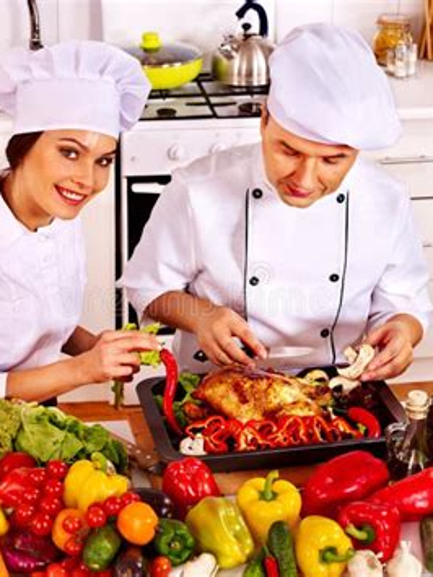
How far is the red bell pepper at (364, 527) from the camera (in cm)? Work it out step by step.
Opposite edges: (336, 519), (400, 519)
True size ≈ 9.7 cm
Size in the image = 400 - 336 = 64 px
Focal length ≈ 1290 px
Depth = focal length · true size / size in the image = 1290 · 9.7 / 64 = 195.5 cm
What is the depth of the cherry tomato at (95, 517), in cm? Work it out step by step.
Opposite edges: (96, 503), (96, 528)
True size ≈ 3.7 cm
Size in the image = 528 - 503 = 25 px
Depth = focal length · true size / size in the image = 1290 · 3.7 / 25 = 190.9 cm
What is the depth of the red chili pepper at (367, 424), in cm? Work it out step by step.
Opposite edges: (352, 406), (380, 436)
True size ≈ 7.4 cm
Size in the image = √((380 - 352)² + (436 - 406)²) = 41 px
Depth = focal length · true size / size in the image = 1290 · 7.4 / 41 = 232.8 cm
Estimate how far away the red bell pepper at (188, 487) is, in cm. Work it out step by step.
Opposite edges: (170, 462), (196, 504)
True size ≈ 7.8 cm
Size in the image = √((196 - 170)² + (504 - 462)²) = 49 px
Depth = focal length · true size / size in the image = 1290 · 7.8 / 49 = 205.3 cm
